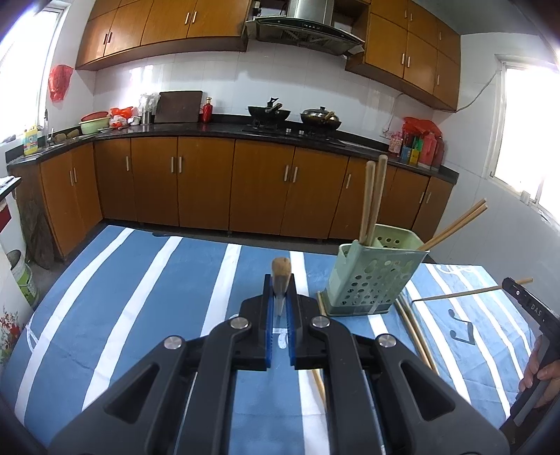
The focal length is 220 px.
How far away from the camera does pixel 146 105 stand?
4.557ft

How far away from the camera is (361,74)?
1467mm

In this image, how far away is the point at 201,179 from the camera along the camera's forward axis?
135.0cm

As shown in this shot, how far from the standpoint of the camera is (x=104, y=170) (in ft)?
3.94

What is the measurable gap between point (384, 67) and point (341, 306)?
179.1cm

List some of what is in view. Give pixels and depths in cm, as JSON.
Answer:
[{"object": "pale green perforated holder", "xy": [371, 277], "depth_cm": 28.5}, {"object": "wooden chopstick", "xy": [281, 270], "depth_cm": 10.6}]

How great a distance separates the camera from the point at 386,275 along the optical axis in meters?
0.29

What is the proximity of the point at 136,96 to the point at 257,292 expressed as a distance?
2.18m

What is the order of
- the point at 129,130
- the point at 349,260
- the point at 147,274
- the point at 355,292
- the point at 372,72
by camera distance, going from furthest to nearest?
1. the point at 372,72
2. the point at 129,130
3. the point at 147,274
4. the point at 355,292
5. the point at 349,260

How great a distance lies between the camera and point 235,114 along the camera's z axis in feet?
5.40

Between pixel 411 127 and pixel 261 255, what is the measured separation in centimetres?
207.4

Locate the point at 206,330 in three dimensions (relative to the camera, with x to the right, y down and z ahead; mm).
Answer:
(-102, 142, 266)

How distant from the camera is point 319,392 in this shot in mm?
207

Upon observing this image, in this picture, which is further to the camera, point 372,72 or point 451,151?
point 451,151

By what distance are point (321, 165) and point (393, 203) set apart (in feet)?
2.30

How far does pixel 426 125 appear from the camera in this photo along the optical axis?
157.8 centimetres

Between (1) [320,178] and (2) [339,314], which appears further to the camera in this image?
(1) [320,178]

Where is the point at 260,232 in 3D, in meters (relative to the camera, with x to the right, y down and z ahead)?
(-0.144, 0.029, 1.610)
